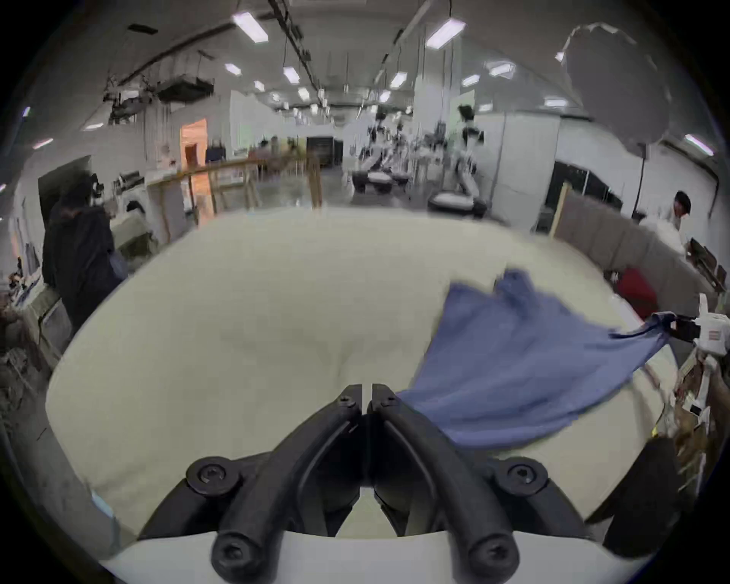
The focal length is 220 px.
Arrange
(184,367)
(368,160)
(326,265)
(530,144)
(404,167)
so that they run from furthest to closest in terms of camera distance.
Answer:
(404,167)
(368,160)
(530,144)
(326,265)
(184,367)

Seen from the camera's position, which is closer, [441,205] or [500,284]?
[500,284]

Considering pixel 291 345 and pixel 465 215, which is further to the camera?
pixel 465 215

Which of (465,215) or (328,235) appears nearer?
(328,235)

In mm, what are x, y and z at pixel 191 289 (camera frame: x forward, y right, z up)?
(412, -420, 7)

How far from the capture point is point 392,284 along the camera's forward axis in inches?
18.18

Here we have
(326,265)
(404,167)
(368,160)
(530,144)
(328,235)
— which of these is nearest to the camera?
(326,265)

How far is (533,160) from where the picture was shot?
1.873 metres

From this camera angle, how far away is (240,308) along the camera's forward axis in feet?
1.213

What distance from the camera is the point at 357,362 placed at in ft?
0.959

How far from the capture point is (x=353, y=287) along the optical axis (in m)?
0.446

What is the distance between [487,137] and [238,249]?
12.720 feet

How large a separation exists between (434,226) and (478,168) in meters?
3.220

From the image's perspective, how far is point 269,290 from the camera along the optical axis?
1.383 ft

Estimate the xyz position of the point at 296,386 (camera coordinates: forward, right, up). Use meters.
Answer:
(0.253, -0.089, -0.121)

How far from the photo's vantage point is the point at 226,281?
44.4 cm

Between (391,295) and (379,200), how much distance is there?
10.278ft

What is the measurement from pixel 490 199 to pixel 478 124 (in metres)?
1.407

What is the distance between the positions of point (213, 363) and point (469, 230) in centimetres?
97.2

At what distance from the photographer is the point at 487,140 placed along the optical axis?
2555 mm

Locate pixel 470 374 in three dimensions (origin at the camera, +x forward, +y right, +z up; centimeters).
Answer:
(27.2, 15.1, -11.7)

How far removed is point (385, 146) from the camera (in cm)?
299.8

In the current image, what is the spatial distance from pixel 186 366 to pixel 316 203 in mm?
1666
